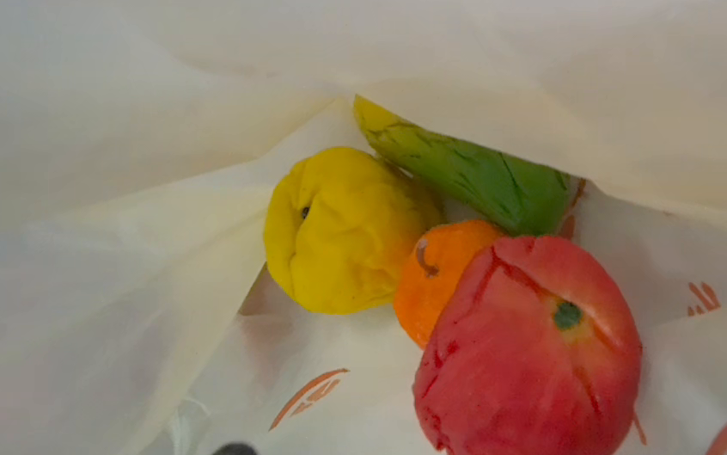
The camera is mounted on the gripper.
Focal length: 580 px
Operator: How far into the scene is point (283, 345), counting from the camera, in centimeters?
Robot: 29.5 cm
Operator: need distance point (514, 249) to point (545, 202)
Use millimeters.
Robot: 50 mm
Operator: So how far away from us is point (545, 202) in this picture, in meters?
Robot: 0.212 m
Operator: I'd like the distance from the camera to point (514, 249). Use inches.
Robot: 6.7 in
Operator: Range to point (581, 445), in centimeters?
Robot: 15.1 cm
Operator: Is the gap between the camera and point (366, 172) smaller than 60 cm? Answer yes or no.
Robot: yes
